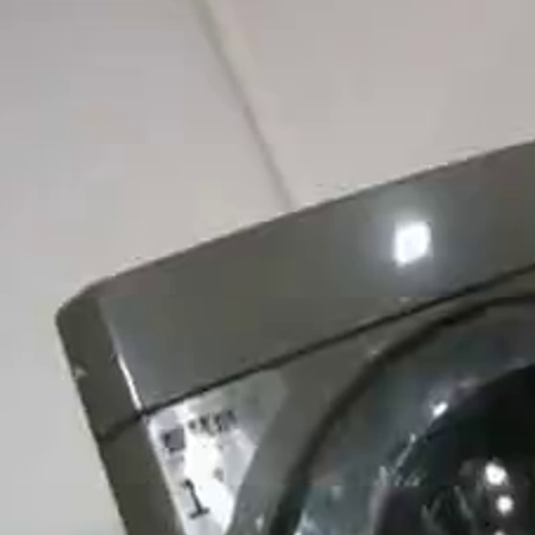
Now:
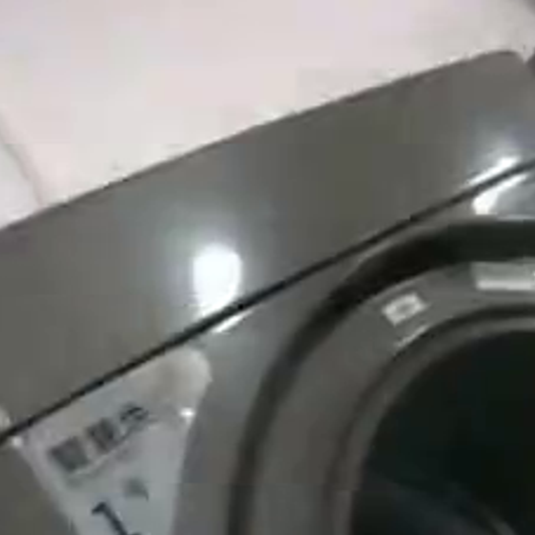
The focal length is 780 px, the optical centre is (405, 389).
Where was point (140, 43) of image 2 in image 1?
[378, 28]
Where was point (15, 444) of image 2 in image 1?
[144, 423]
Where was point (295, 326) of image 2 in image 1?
[365, 364]
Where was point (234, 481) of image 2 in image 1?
[288, 482]
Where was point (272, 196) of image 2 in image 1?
[378, 247]
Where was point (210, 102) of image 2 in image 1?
[432, 88]
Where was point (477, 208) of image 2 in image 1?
out of view
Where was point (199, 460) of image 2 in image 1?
[265, 461]
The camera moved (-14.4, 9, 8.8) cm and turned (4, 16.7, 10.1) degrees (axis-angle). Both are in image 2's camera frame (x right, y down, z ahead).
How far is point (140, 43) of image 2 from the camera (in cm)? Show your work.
Match in image 1: (378, 28)
Lens distortion: small
Corrected for the turn = (378, 28) rotated by (-4, -16.7, -10.1) degrees = (84, 102)
Parallax in y = 102 - 43 = 59 px
Pixels from centre = 102 - 389 = -287 px
Depth = (focal length * move down - pixels from centre * move ahead) / parallax = (780 * 9 - (-287) * 8.8) / 59 = (7020 - (-2525.6)) / 59 = 9545.6 / 59 = 161.8 cm
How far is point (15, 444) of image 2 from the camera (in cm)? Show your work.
Match in image 1: (144, 423)
Lens distortion: small
Corrected for the turn = (144, 423) rotated by (-4, -16.7, -10.1) degrees = (-130, 563)
Parallax in x = -130 - 15 = -145 px
Pixels from centre = -130 - 405 = -535 px
Depth = (focal length * move right - pixels from centre * move ahead) / parallax = (780 * (-14.4) - (-535) * 8.8) / (-145) = (-11232 - (-4708)) / (-145) = -6524 / (-145) = 45.0 cm
